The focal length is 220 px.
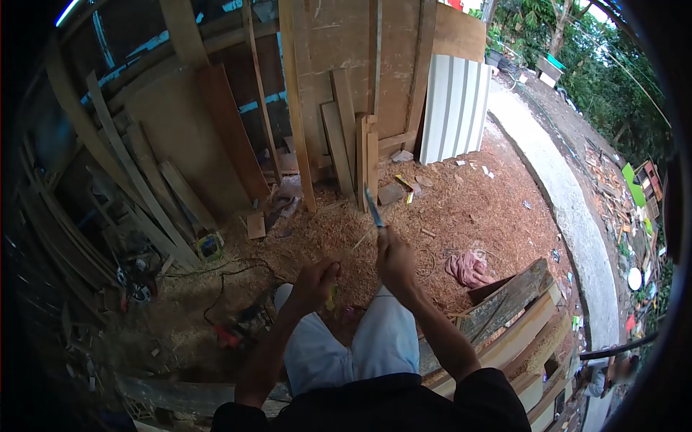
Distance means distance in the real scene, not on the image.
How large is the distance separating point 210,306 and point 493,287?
139.7 centimetres

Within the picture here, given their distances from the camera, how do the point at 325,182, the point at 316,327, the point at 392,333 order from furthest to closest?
the point at 325,182
the point at 316,327
the point at 392,333

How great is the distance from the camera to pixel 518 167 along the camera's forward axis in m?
1.685

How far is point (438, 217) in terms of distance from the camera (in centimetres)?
132.4

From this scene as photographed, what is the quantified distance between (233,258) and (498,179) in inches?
81.73

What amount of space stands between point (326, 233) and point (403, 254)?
0.911 meters

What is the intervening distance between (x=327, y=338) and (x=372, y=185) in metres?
0.883

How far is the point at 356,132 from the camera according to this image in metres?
1.105

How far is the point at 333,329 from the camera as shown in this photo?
1059mm

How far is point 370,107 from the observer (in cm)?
112.2

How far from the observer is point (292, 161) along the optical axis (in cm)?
146.7

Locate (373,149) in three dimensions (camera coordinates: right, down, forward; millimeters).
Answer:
(159, -314, 1145)

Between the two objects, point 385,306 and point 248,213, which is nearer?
point 385,306

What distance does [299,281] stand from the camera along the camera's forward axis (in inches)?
13.44

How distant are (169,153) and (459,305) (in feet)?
5.596

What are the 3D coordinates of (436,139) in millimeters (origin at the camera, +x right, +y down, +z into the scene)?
(682, -503, 1462)

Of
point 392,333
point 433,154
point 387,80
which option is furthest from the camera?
point 433,154

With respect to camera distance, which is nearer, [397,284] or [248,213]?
[397,284]

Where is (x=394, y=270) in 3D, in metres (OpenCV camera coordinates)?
(0.082, 0.102, 0.343)

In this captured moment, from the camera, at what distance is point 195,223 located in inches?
43.34

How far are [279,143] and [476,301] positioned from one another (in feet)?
5.395

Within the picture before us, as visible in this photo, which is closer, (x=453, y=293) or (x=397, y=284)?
(x=397, y=284)

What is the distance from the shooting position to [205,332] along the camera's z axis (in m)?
0.848
